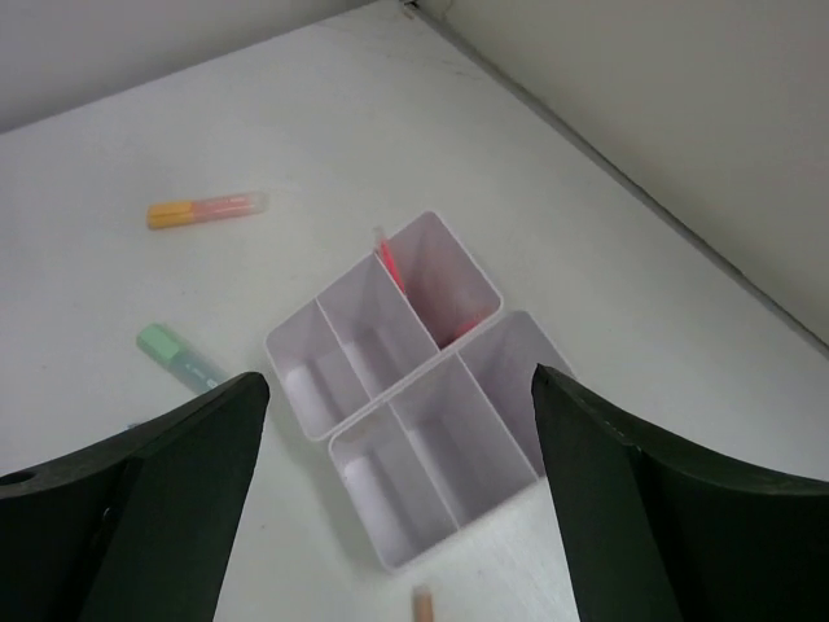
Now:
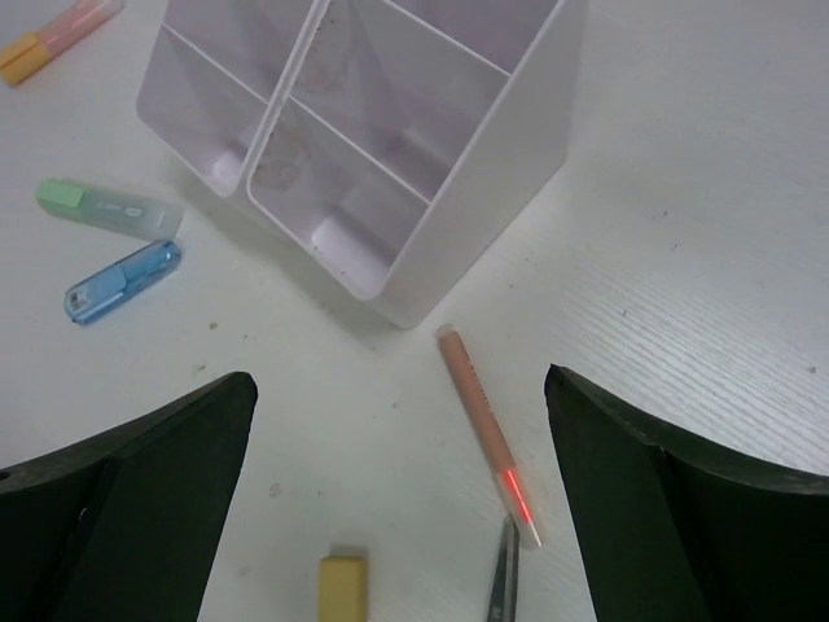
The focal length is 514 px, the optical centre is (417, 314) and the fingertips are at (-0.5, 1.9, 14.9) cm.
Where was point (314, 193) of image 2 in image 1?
[364, 443]
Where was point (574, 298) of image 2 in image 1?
[521, 603]
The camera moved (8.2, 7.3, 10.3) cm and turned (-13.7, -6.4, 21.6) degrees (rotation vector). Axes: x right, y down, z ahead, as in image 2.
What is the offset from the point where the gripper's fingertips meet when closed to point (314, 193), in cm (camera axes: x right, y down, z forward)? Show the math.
Same point in image 1: (364, 443)
Lens distortion: small
With the camera's turn undone = (364, 443) rotated by (13.7, 6.4, -21.6) degrees = (448, 320)
Parallax in x = 448 - 314 = 134 px
Pixels from centre = 448 - 417 = 31 px
Depth = (focal length × move right - pixels from centre × move ahead) / parallax = (514 × 8.2 - 31 × 10.3) / 134 = (4214.8 - 319.3) / 134 = 3895.5 / 134 = 29.1 cm
Right of the camera = (x - centre x) × depth / focal length = (314 - 417) × 29.1 / 514 = -5.8 cm
Down from the camera = (y - centre y) × depth / focal length = (193 - 314) × 29.1 / 514 = -6.9 cm
Offset = (right, down, depth) - fingertips = (-5.8, -6.9, 29.1) - (-0.5, 1.9, 14.9) = (-5.3, -8.8, 14.2) cm
Between the fingers? no
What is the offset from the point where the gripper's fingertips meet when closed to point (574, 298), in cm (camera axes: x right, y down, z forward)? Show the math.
Same point in image 1: (521, 603)
Lens distortion: small
With the camera's turn undone = (521, 603) rotated by (13.7, 6.4, -21.6) degrees = (643, 404)
Parallax in y = 404 - 298 = 106 px
Pixels from centre = 404 - 314 = 90 px
Depth = (focal length × move down - pixels from centre × move ahead) / parallax = (514 × 7.3 - 90 × 10.3) / 106 = (3752.2 - 927) / 106 = 2825.2 / 106 = 26.7 cm
Right of the camera = (x - centre x) × depth / focal length = (574 - 417) × 26.7 / 514 = 8.2 cm
Down from the camera = (y - centre y) × depth / focal length = (298 - 314) × 26.7 / 514 = -0.8 cm
Offset = (right, down, depth) - fingertips = (8.2, -0.8, 26.7) - (-0.5, 1.9, 14.9) = (8.7, -2.7, 11.8) cm
Between the fingers? no
